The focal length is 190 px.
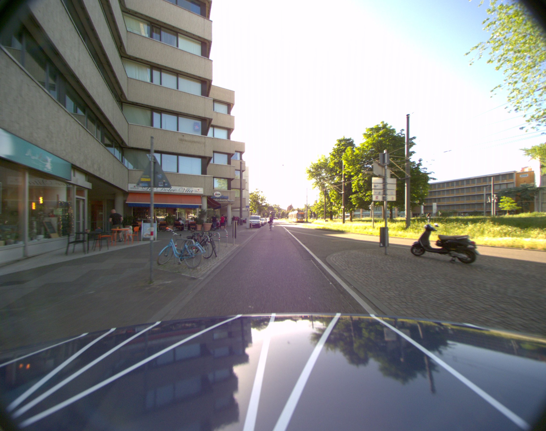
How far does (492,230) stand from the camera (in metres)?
13.5

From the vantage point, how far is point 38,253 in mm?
6485

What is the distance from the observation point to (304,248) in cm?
1053

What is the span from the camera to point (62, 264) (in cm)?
608

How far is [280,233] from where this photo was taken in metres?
20.4

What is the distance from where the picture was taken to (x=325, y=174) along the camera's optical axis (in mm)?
38967

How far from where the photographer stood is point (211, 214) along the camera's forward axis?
749 inches

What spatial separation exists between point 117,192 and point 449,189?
104983 mm

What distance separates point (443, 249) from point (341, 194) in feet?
93.3

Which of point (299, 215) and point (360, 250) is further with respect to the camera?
point (299, 215)

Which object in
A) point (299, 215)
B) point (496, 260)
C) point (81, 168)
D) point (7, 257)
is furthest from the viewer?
point (299, 215)

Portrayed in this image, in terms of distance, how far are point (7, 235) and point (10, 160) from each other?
2125mm

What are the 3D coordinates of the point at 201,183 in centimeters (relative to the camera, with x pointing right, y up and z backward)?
(-712, 331, -1881)

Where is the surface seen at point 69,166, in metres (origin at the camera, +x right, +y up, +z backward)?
(-8.30, 2.06, -7.78)

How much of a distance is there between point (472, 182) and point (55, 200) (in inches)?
4397

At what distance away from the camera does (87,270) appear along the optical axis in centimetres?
564

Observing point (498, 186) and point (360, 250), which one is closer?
point (360, 250)

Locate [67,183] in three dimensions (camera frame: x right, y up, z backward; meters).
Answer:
(-8.19, 1.36, -7.59)

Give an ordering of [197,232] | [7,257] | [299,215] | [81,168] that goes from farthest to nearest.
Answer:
[299,215]
[197,232]
[81,168]
[7,257]

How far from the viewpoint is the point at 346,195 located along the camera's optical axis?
33257 mm

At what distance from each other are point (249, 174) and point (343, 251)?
4990 cm

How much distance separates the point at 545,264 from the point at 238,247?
39.2 ft
